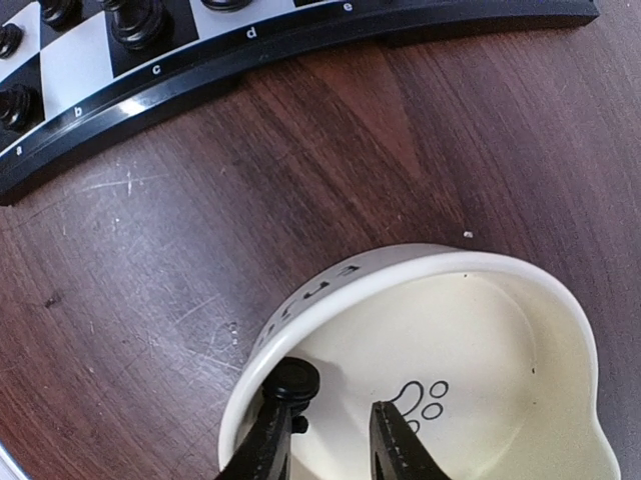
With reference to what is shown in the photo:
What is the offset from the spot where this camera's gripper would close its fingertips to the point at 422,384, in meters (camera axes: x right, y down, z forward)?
(0.032, -0.003, 0.016)

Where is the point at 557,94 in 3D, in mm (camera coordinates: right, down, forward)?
(100, -62, 114)

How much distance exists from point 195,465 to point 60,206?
4.78 inches

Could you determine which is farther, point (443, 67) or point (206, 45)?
point (443, 67)

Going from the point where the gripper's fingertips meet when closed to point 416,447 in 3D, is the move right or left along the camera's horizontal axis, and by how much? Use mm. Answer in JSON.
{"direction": "right", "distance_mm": 19}

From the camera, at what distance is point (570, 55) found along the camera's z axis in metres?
0.113

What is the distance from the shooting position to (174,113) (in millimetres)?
103

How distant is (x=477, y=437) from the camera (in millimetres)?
112

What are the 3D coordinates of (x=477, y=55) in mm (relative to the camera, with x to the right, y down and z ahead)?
(59, -71, 111)

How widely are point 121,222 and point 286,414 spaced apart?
0.283ft

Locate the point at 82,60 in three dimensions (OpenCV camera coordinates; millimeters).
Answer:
(-84, -62, 86)

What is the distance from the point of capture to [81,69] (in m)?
0.086

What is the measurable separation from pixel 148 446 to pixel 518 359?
6.21 inches

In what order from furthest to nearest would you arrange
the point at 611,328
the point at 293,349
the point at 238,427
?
the point at 611,328
the point at 293,349
the point at 238,427

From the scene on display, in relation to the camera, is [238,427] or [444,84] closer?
[238,427]

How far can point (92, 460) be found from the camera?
114 millimetres

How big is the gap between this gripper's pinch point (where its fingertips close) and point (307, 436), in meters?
0.024

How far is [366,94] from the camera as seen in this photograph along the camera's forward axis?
110 millimetres

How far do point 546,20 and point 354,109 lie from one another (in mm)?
96

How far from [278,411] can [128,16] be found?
0.405ft

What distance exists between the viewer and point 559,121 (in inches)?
4.52

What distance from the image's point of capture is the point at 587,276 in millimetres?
121

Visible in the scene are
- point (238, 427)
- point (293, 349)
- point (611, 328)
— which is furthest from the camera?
point (611, 328)

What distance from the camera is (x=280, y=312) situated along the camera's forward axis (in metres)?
0.101

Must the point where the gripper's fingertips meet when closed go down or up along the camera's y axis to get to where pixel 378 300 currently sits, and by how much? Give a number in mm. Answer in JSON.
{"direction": "up", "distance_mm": 35}

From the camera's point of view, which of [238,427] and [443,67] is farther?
[443,67]

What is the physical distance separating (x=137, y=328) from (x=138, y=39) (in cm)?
10.1
